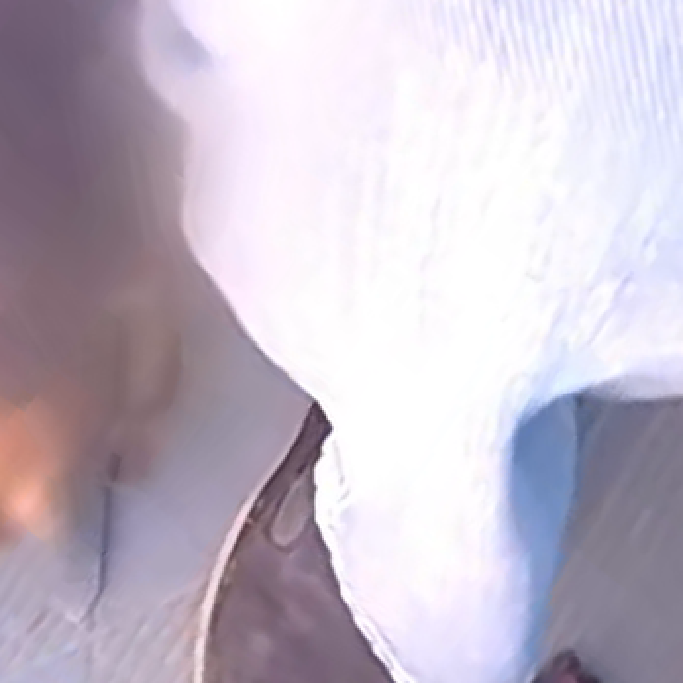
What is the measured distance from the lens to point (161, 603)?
610 millimetres

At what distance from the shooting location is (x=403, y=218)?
0.179 m

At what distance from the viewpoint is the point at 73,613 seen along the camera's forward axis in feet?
1.990

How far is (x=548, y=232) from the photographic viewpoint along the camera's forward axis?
0.568 ft

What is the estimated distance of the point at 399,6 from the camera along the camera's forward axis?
0.162 meters

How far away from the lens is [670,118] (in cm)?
16.2

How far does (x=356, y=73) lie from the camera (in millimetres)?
168

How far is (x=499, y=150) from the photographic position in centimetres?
16.6

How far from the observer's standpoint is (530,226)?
0.173 meters
